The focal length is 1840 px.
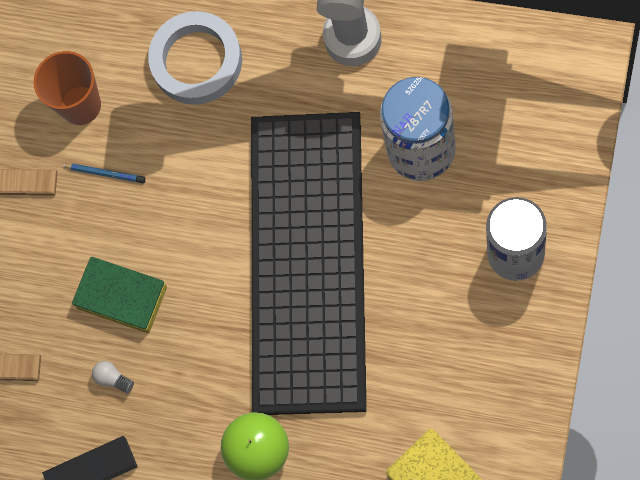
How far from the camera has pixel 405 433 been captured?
207.8cm

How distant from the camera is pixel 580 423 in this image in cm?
285.1

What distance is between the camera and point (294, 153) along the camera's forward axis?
7.096ft

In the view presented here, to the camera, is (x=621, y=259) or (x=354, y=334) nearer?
(x=354, y=334)

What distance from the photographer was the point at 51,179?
2.19 m

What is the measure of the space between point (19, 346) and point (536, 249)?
2.024 feet

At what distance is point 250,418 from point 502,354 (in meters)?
0.30

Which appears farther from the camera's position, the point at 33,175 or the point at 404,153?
the point at 33,175

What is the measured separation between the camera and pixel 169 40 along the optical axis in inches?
87.28

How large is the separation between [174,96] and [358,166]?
0.786 ft

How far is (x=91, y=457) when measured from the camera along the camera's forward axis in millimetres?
2087

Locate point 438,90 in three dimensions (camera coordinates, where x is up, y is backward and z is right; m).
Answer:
(0.165, -2.028, 0.131)

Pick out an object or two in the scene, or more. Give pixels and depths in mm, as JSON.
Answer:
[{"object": "jar", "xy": [418, 128], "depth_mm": 2018}, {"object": "block", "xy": [96, 463], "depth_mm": 2085}]

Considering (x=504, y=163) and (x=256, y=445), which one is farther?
(x=504, y=163)

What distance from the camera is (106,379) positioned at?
6.902ft

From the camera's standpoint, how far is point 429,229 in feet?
7.02

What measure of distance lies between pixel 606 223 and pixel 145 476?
3.626 ft

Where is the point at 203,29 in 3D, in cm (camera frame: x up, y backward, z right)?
(25.5, -222.4, -14.1)
